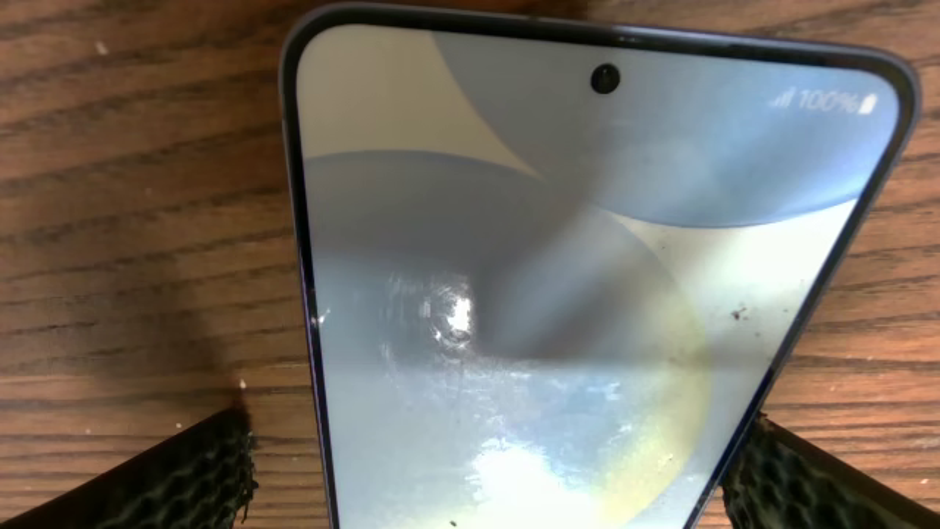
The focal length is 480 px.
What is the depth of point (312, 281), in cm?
7.3
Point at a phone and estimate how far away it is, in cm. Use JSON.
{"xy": [585, 190], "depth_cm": 6.3}
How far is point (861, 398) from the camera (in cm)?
9.1
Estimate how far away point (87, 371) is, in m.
0.089
